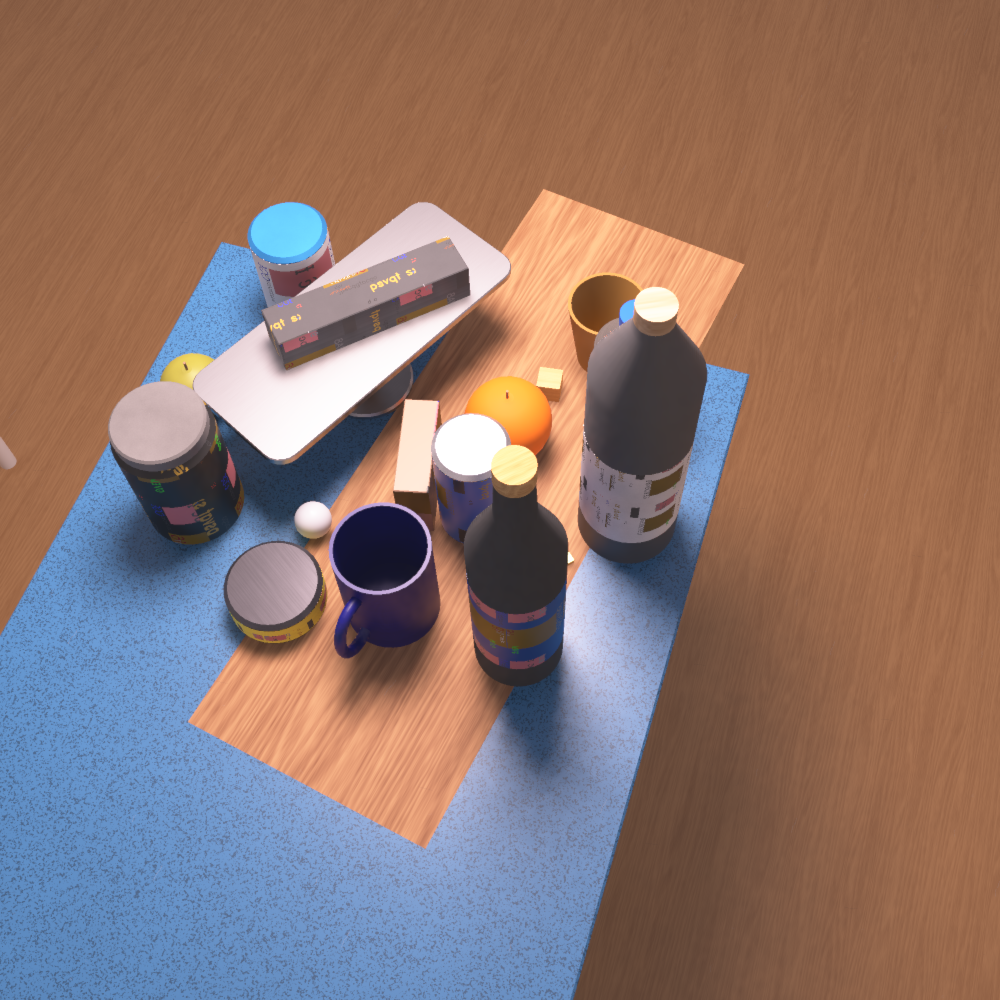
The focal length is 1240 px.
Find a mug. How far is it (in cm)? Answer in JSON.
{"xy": [382, 563], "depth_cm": 109.4}
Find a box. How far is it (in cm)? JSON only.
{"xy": [417, 460], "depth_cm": 106.9}
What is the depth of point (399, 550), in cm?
107.4
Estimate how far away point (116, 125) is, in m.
2.53
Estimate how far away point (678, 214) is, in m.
2.38
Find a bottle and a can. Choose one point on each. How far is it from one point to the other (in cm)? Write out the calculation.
Bottle: at (516, 575), depth ≈ 87.0 cm
Can: at (275, 592), depth ≈ 105.1 cm
Offset across the image ≈ 20.3 cm
Depth offset = 105.1 - 87.0 = 18.1 cm
Straight-line distance = sqrt(offset across the image^2 + depth offset^2) = sqrt(20.3^2 + 18.1^2) = 27.2 cm
